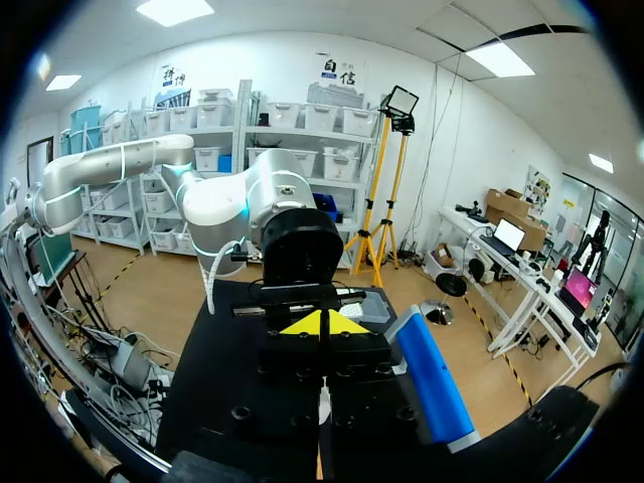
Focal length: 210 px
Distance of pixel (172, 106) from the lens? ~5.5 ft
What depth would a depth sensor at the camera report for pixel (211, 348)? ~1.6 ft
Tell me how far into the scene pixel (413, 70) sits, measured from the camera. ~5.8 ft
